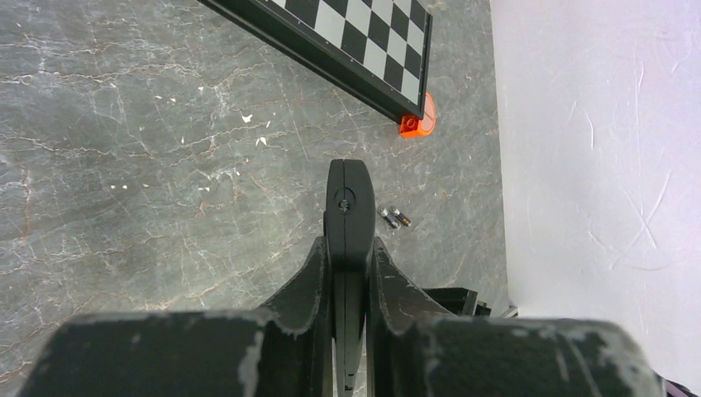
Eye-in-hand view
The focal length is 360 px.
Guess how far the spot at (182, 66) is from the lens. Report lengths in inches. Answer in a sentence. The estimated depth of the spot at (182, 66) from the camera is 11.3 in.
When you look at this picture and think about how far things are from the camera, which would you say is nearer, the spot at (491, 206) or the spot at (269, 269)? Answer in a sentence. The nearer to the camera, of the spot at (491, 206) and the spot at (269, 269), is the spot at (269, 269).
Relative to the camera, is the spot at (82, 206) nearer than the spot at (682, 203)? Yes.
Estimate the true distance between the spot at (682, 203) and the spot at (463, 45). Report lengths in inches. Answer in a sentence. The Euclidean distance from the spot at (682, 203) to the spot at (463, 45) measures 18.2 in.
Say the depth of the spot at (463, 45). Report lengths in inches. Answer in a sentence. The spot at (463, 45) sits 25.7 in from the camera.
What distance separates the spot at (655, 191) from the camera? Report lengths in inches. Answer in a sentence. In camera coordinates, the spot at (655, 191) has a depth of 24.5 in.
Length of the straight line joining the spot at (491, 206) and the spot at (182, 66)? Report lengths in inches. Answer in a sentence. The real-world distance between the spot at (491, 206) and the spot at (182, 66) is approximately 24.1 in.
